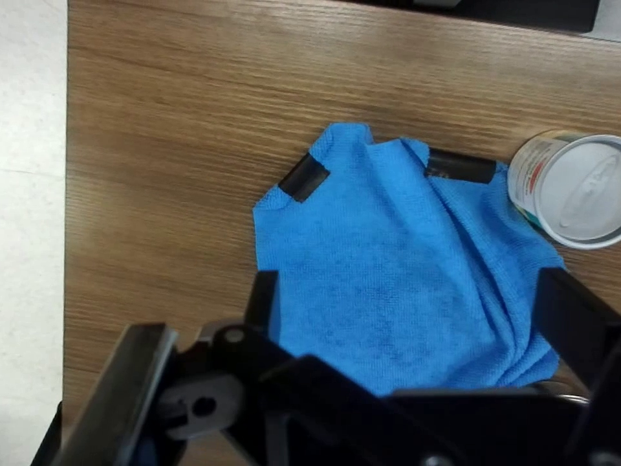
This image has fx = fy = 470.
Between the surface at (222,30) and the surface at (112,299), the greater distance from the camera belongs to the surface at (112,299).
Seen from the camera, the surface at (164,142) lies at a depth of 14.4 inches.
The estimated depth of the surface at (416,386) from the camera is 15.2 inches.
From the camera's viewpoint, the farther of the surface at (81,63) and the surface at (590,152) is the surface at (81,63).
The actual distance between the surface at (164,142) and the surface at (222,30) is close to 3.7 inches.
